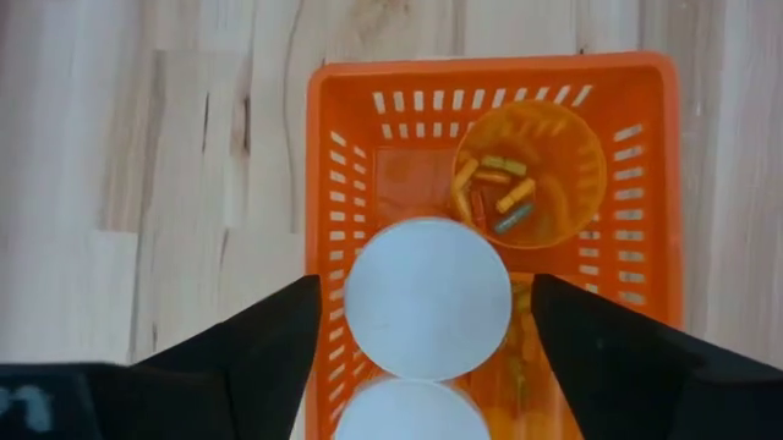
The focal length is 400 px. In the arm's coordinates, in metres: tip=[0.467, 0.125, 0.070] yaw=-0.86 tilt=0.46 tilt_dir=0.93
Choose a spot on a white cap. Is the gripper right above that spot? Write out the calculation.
White cap: at (428, 285)
Spot straight below the gripper: (431, 292)
Offset right in the picture ≈ -0.001 m
Offset up in the picture ≈ 0.002 m
Picture right, in the arm's axes = (cos(yaw), sin(yaw)) = (cos(-0.86), sin(-0.86)) = (0.652, -0.758)
Picture up, in the arm's axes = (-sin(yaw), cos(yaw)) = (0.758, 0.652)
Move = offset right × picture right + offset up × picture up = -0.001 × (0.652, -0.758) + 0.002 × (0.758, 0.652) = (0.001, 0.002) m
Goal = tip + move = (0.467, 0.125) + (0.001, 0.002) = (0.468, 0.127) m
Distance to move = √(0.001² + 0.002²) = 0.002 m
Lined up (within 0.02 m)? 0.002 < 0.02, so yes
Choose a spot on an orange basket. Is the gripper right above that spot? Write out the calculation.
Orange basket: at (393, 110)
Spot straight below the gripper: (431, 292)
Offset right in the picture ≈ -0.013 m
Offset up in the picture ≈ 0.063 m
Picture right, in the arm's axes = (cos(yaw), sin(yaw)) = (cos(-0.86), sin(-0.86)) = (0.652, -0.758)
Picture up, in the arm's axes = (-sin(yaw), cos(yaw)) = (0.758, 0.652)
Move = offset right × picture right + offset up × picture up = -0.013 × (0.652, -0.758) + 0.063 × (0.758, 0.652) = (0.039, 0.051) m
Goal = tip + move = (0.467, 0.125) + (0.039, 0.051) = (0.506, 0.176) m
Distance to move = √(0.039² + 0.051²) = 0.064 m
Lined up (within 0.02 m)? 0.064 ≥ 0.02, so no
